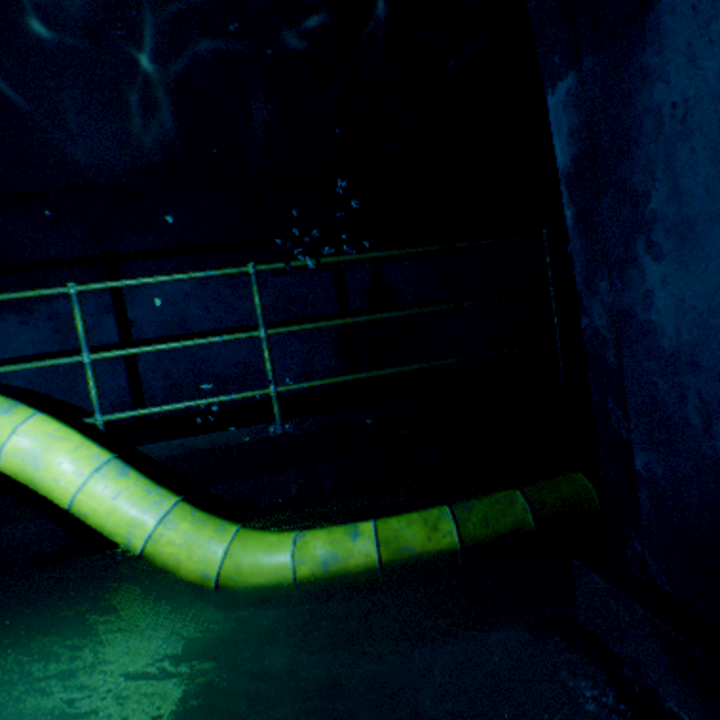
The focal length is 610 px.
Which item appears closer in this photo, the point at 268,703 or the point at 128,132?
the point at 268,703

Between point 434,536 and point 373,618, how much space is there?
0.69 m

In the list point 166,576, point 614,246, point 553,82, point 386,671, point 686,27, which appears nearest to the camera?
point 686,27

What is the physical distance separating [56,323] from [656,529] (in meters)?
5.75

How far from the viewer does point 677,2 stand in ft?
4.15

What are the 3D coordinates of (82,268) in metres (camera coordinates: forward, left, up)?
(6.07, 2.49, 0.82)

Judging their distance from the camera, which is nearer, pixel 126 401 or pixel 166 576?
pixel 166 576

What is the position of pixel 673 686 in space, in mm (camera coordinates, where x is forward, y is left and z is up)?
(1518, -853, -889)

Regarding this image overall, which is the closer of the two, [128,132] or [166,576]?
[166,576]

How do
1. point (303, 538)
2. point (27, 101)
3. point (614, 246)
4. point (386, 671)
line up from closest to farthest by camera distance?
point (614, 246) < point (386, 671) < point (303, 538) < point (27, 101)

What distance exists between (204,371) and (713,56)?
18.3 feet

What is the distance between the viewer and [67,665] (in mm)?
3640

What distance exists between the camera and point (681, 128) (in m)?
1.32

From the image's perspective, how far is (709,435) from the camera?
54.3 inches

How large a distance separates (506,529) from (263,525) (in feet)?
7.29

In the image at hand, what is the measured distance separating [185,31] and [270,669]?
16.4 ft

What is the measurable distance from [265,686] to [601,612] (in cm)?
158

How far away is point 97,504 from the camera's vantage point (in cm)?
378

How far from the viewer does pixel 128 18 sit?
209 inches

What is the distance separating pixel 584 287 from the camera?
73.8 inches

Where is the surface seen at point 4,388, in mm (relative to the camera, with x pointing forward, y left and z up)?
(6049, 3146, -275)

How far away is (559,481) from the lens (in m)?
3.90

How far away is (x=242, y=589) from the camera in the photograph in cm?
373
